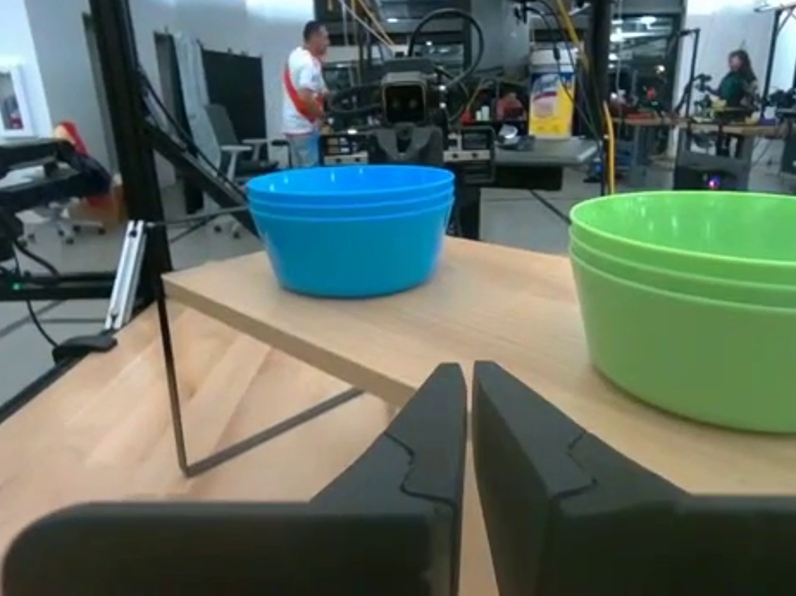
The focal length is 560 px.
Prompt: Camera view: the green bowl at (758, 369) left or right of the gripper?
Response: Right

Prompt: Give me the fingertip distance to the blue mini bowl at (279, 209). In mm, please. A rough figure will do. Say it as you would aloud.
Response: Two hundred two millimetres

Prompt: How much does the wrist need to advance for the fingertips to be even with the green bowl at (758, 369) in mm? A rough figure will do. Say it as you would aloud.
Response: Forty-eight millimetres

